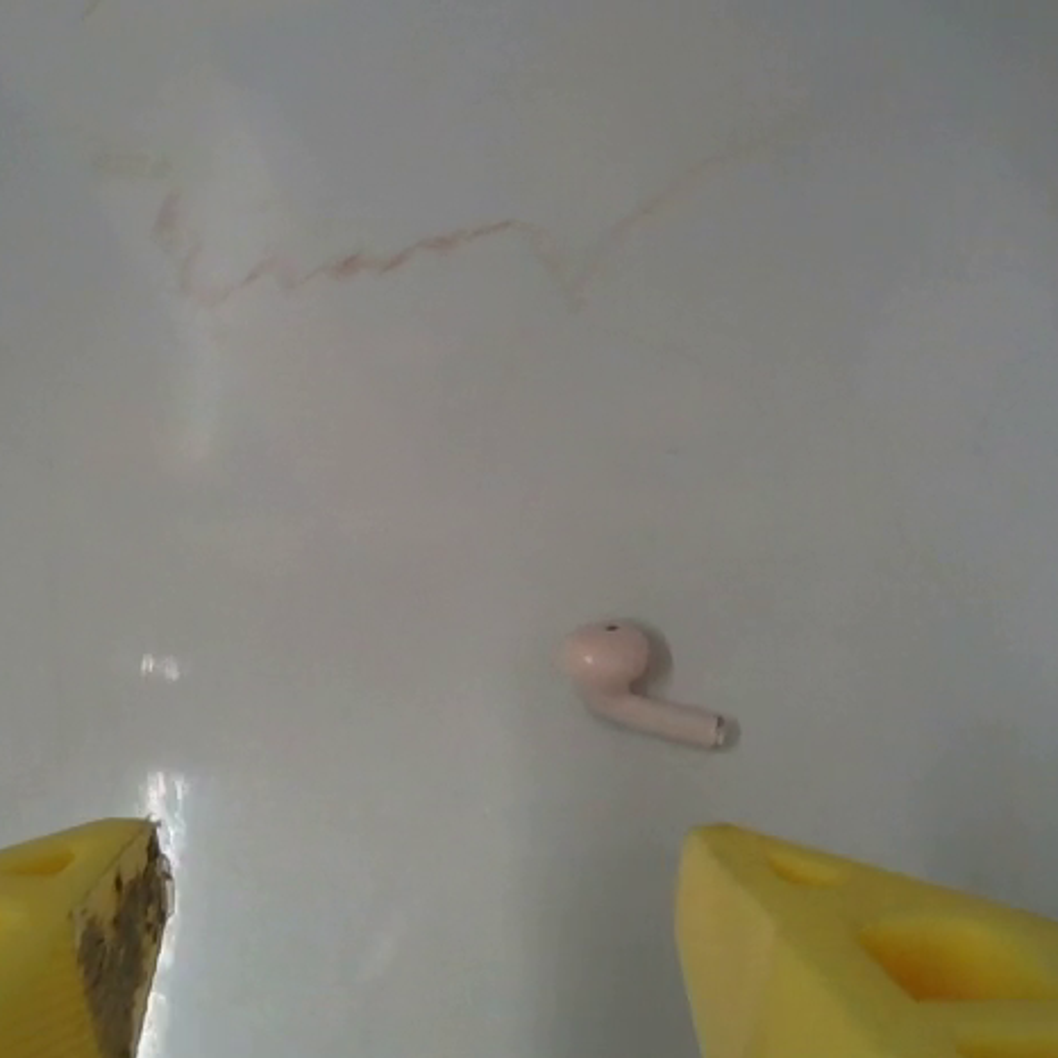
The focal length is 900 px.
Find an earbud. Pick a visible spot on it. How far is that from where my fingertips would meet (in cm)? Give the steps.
Where the fingertips would meet: at (419, 863), depth ~ 9.4 cm
Earbud: at (609, 652), depth ~ 16.6 cm
Ahead = object depth - fingertip depth = 16.6 - 9.4 = 7.2 cm
Right of the fingertips ~ 3.6 cm
Down from the fingertips ~ -1.4 cm
Distance = sqrt(ahead**2 + right**2 + down**2) = sqrt(7.2**2 + 3.6**2 + (-1.4)**2) = 8.2 cm
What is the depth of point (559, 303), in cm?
20.4
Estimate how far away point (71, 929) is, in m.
0.071
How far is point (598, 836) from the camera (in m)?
0.160
